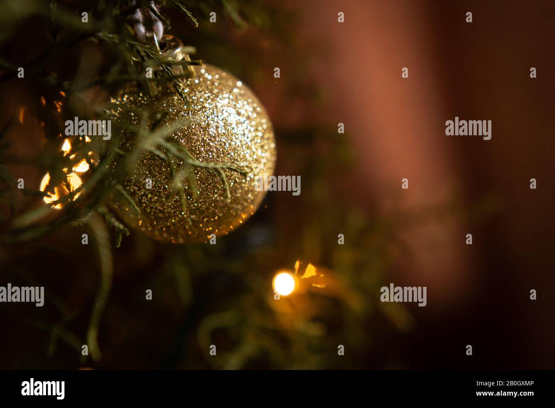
How wide is the gold christmas ornament seen at [208, 142], so I know how far to open the claw?
A. 0.04 metres
B. 0.02 metres
C. 0.10 metres
D. 0.06 metres

D

What depth would a depth sensor at the camera report for the gold christmas ornament seen at [208, 142]?
A. 0.01 metres
B. 0.03 metres
C. 0.06 metres
D. 0.14 metres

D

